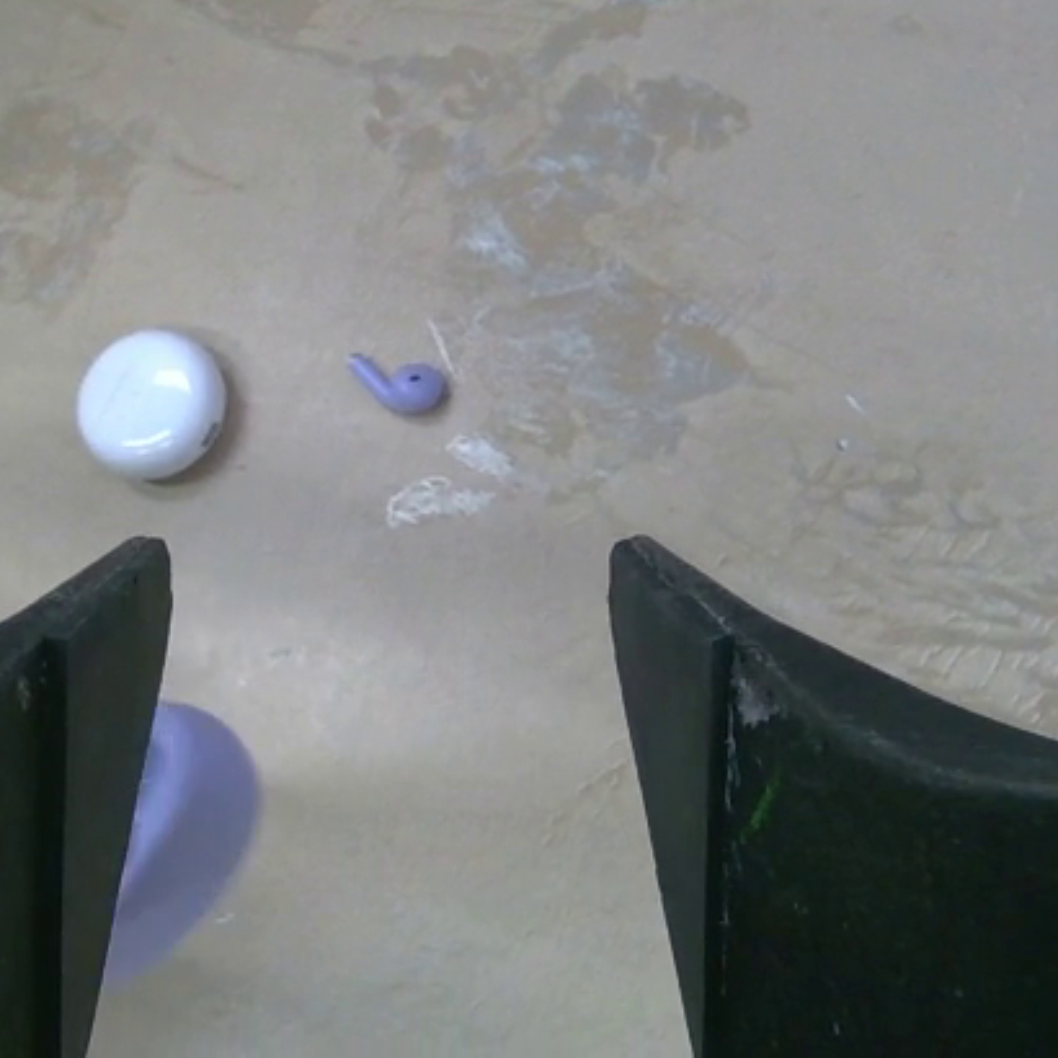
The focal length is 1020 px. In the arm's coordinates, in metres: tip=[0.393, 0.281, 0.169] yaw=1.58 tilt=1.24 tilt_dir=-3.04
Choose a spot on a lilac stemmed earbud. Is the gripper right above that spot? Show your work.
Lilac stemmed earbud: pixel (416, 388)
Spot straight below the gripper: (535, 676)
Gap right in the picture ≈ -0.030 m
Gap up in the picture ≈ 0.086 m
Picture right, in the arm's axes = (cos(yaw), sin(yaw)) = (cos(1.58), sin(1.58)) = (-0.009, 1.000)
Picture up, in the arm's axes = (-sin(yaw), cos(yaw)) = (-1.000, -0.009)
Move = gap right × picture right + gap up × picture up = -0.030 × (-0.009, 1.000) + 0.086 × (-1.000, -0.009) = (-0.086, -0.031) m
Target = tip + move = (0.393, 0.281) + (-0.086, -0.031) = (0.307, 0.250) m
Length of the move = √((-0.086)² + (-0.031)²) = 0.091 m
Lined up (within 0.02 m)? 0.091 ≥ 0.02, so no
